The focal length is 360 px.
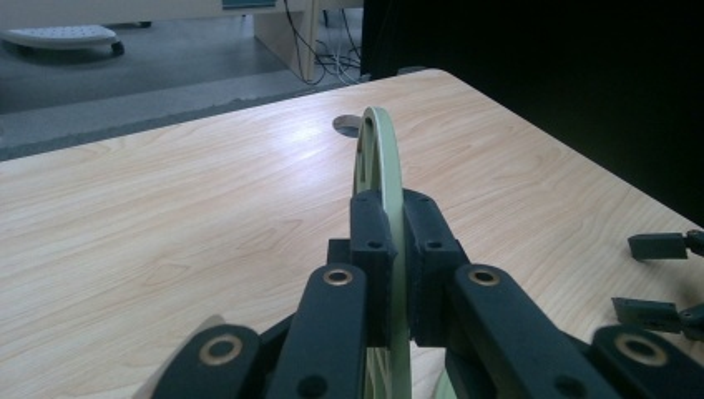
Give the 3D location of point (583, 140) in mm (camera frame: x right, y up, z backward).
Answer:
(551, 141, -853)

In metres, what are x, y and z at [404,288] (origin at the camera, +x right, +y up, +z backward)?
(0.013, -0.022, -0.088)

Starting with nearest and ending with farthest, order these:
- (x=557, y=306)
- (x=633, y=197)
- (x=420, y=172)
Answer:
(x=557, y=306)
(x=420, y=172)
(x=633, y=197)

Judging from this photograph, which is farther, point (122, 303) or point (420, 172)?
point (420, 172)

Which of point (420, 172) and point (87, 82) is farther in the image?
point (87, 82)

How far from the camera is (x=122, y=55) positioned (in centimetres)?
161.5

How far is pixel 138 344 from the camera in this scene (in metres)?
0.229

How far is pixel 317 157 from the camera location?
1.279 feet

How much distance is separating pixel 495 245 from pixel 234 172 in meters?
0.260

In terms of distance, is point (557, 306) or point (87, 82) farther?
point (87, 82)

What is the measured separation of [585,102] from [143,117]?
1.396 metres

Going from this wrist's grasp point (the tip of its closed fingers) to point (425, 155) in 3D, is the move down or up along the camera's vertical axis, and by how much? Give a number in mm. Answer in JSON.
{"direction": "up", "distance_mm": 59}

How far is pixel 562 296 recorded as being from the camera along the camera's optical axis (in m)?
0.306

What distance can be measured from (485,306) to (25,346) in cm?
28.1

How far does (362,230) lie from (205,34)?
2.162 m

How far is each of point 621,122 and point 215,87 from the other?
1431 millimetres

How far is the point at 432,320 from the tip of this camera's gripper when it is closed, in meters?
0.039

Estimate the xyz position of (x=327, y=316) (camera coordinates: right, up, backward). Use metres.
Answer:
(-0.004, -0.020, -0.061)

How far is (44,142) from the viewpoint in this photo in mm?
1149

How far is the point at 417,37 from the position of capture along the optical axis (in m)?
1.347

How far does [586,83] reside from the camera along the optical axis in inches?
32.17

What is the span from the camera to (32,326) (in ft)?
0.744

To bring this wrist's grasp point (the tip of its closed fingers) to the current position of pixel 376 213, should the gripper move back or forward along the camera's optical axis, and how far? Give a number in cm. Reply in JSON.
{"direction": "back", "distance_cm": 1.9}

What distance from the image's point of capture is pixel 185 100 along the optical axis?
56.25 inches

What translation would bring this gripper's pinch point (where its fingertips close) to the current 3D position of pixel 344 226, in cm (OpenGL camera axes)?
(-1.7, -1.7, -21.2)

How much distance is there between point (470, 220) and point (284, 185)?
18.6 centimetres

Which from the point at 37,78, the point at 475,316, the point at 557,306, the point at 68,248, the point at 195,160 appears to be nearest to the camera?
the point at 475,316
